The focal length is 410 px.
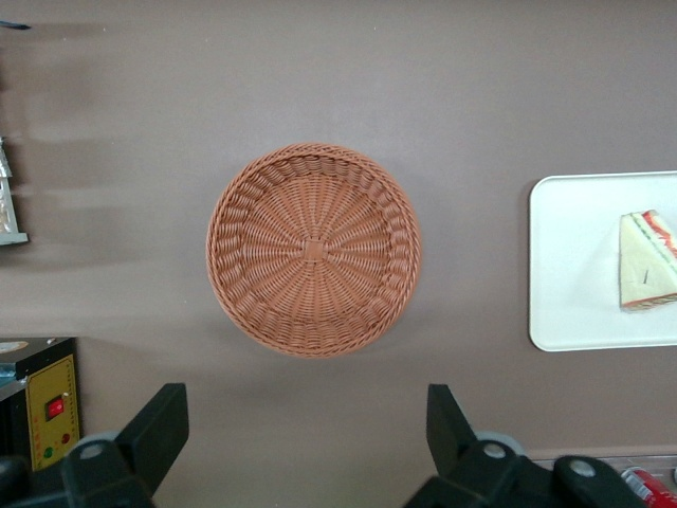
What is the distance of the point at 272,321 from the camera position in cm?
59.7

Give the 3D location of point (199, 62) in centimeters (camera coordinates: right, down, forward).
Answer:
(-20.3, -28.2, 58.5)

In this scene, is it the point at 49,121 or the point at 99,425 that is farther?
the point at 99,425

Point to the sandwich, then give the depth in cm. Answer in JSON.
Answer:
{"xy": [647, 260], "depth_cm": 57.0}

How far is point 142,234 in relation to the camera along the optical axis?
0.606 m

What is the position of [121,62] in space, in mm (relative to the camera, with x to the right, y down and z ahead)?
(-315, -281, 583)

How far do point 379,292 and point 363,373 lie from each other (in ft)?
0.436

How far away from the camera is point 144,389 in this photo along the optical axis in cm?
62.9

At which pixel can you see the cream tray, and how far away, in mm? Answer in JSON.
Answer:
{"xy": [578, 265], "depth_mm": 619}

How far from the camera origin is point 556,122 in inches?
23.60

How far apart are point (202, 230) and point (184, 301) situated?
0.111 meters

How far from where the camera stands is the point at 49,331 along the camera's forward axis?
2.027 feet

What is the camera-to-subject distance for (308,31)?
1.912 ft

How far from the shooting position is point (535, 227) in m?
0.612

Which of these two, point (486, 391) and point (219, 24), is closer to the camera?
point (219, 24)

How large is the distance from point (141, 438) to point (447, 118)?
0.586 metres

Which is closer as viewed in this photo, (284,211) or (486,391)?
(284,211)

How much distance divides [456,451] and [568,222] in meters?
0.598

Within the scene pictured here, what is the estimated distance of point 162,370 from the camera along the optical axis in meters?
0.626

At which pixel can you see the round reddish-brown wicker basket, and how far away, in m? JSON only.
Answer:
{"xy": [314, 249], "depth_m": 0.602}
